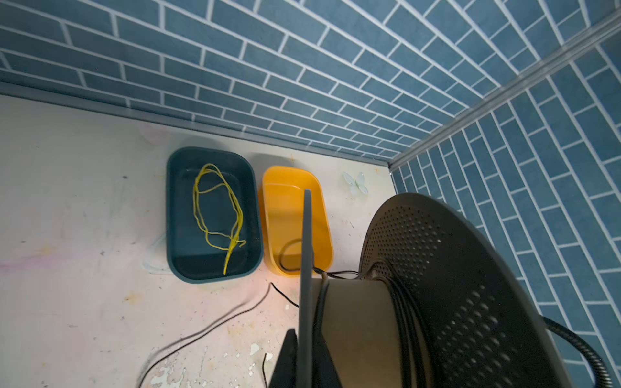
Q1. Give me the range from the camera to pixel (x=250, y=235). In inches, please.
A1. The depth of pixel (x=250, y=235) is 18.5 in.

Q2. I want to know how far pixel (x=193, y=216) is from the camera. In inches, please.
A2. Pixel (x=193, y=216) lies at roughly 17.4 in from the camera.

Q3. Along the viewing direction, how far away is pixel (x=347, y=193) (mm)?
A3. The z-distance from the camera to pixel (x=347, y=193) is 712 mm.

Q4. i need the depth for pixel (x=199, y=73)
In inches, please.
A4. The distance between the lens and pixel (x=199, y=73) is 16.9 in.

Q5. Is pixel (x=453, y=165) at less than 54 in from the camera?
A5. yes

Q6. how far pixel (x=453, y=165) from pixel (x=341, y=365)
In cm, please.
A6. The real-world distance between pixel (x=453, y=165) and pixel (x=341, y=365) is approximately 84.9 cm.

